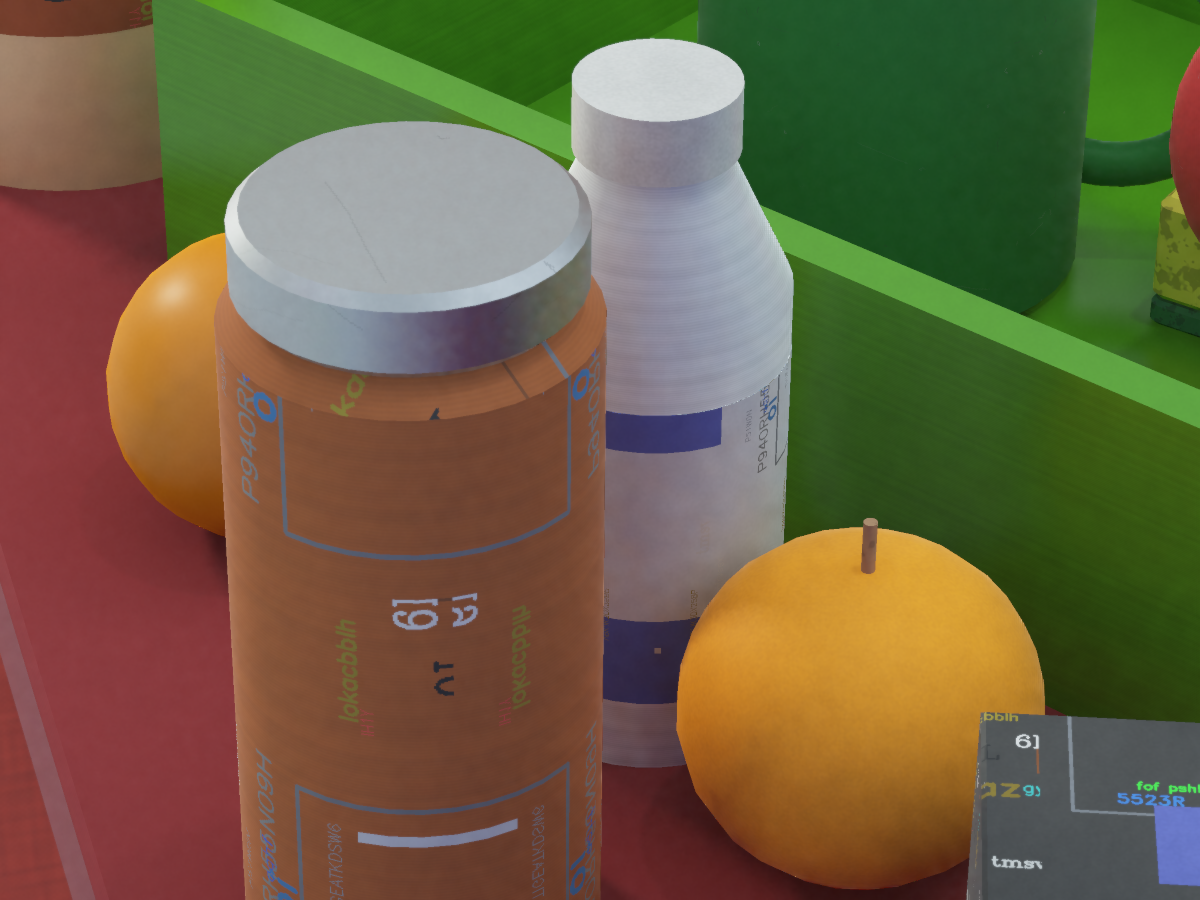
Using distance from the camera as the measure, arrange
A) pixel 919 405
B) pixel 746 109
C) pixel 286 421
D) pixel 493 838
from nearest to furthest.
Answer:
pixel 286 421 → pixel 493 838 → pixel 919 405 → pixel 746 109

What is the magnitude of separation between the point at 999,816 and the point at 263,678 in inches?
4.87

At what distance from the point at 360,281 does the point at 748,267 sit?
0.365ft

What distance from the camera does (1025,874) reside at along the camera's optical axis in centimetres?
60.5

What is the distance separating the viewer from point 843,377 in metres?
0.757

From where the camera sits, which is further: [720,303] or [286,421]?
[720,303]

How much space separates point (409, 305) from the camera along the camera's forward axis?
601 millimetres

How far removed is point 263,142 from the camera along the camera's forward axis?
2.762ft

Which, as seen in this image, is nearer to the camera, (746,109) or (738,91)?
(738,91)

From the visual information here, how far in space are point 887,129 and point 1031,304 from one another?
62mm

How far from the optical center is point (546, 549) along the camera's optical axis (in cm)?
63.4

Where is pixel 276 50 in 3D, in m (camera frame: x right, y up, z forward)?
(-0.067, 0.083, 0.826)

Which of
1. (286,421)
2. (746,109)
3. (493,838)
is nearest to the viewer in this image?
(286,421)

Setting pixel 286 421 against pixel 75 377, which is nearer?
pixel 286 421

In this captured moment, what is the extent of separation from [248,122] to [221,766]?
163mm

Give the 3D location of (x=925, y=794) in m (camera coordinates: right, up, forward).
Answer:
(0.056, -0.059, 0.680)

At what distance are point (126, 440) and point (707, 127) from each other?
0.525ft

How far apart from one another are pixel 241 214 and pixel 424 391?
0.137 ft

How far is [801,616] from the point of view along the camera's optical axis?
0.685 metres

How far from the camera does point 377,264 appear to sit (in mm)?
609

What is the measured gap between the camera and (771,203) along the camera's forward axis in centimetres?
85.2

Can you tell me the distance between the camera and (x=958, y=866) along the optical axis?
72.0 centimetres

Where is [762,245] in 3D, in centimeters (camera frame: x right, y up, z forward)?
(2.9, 3.6, 70.1)
